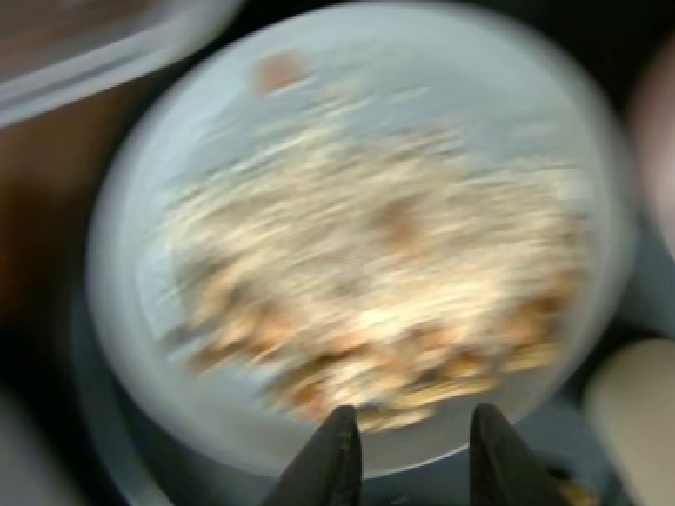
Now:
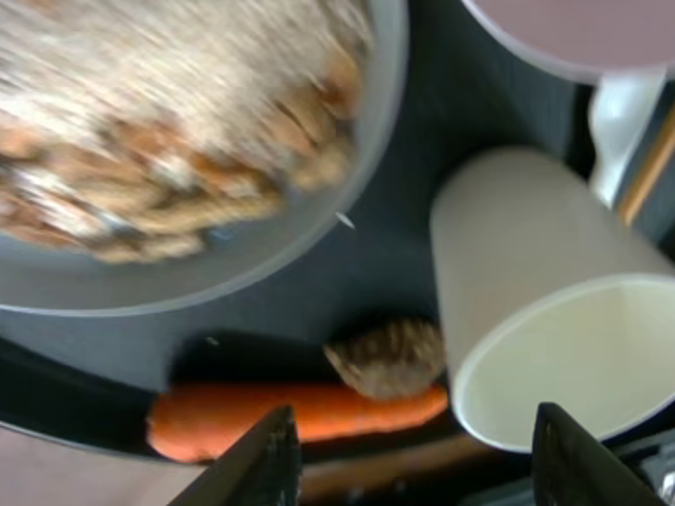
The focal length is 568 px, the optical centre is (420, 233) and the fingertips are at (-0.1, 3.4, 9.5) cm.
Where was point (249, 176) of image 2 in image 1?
[477, 364]
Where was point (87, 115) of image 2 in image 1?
[398, 325]
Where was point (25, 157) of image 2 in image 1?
[341, 354]
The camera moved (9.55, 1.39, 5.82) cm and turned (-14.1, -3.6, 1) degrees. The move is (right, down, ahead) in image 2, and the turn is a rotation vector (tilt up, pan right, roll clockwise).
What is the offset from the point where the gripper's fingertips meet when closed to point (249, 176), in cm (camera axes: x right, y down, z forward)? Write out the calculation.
In image 1: (477, 364)
Lens distortion: small
Corrected for the turn = (477, 364) rotated by (14.1, 3.6, -1) degrees = (513, 221)
Shift in x = 513 - 249 = 264 px
Pixels from centre = 513 - 420 = 93 px
Depth = (focal length × move right - pixels from centre × move ahead) / shift = (568 × 9.55 - 93 × 5.82) / 264 = (5424.4 - 541.26) / 264 = 4883.14 / 264 = 18.5 cm
Right of the camera = (x - centre x) × depth / focal length = (249 - 420) × 18.5 / 568 = -5.6 cm
Down from the camera = (y - centre y) × depth / focal length = (176 - 233) × 18.5 / 568 = -1.9 cm
Offset = (right, down, depth) - fingertips = (-5.6, -1.9, 18.5) - (-0.1, 3.4, 9.5) = (-5.5, -5.3, 9.0) cm
Is that point where the fingertips would close? no
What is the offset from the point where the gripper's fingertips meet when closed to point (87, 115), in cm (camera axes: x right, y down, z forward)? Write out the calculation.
In image 1: (398, 325)
Lens distortion: small
Corrected for the turn = (398, 325) rotated by (14.1, 3.6, -1) degrees = (434, 184)
Shift in x = 434 - 87 = 347 px
Pixels from centre = 434 - 420 = 14 px
Depth = (focal length × move right - pixels from centre × move ahead) / shift = (568 × 9.55 - 14 × 5.82) / 347 = (5424.4 - 81.48) / 347 = 5342.92 / 347 = 15.4 cm
Right of the camera = (x - centre x) × depth / focal length = (87 - 420) × 15.4 / 568 = -9.0 cm
Down from the camera = (y - centre y) × depth / focal length = (115 - 233) × 15.4 / 568 = -3.2 cm
Offset = (right, down, depth) - fingertips = (-9.0, -3.2, 15.4) - (-0.1, 3.4, 9.5) = (-8.9, -6.6, 5.9) cm
Is that point where the fingertips would close? no
